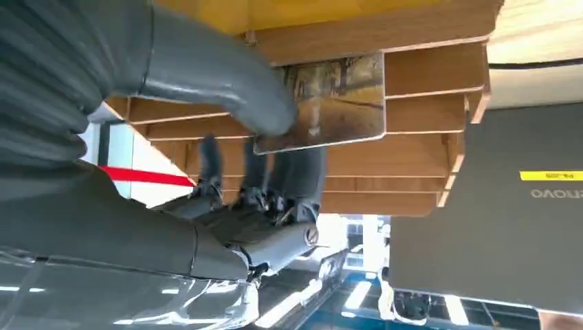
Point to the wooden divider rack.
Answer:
(426, 68)

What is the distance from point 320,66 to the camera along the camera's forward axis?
126 mm

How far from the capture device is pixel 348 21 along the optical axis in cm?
12.3

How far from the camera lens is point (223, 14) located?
13.5 centimetres

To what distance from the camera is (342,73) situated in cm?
12.1

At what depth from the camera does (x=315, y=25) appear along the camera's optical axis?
0.127m

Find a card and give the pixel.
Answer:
(344, 96)

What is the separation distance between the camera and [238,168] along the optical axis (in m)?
0.233

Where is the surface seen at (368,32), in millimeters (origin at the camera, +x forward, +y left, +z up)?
(119, -31, 54)

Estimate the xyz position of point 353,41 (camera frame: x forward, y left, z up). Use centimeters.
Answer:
(12.0, -2.5, 5.1)

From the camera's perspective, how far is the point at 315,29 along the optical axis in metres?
0.127

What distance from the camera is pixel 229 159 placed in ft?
0.775
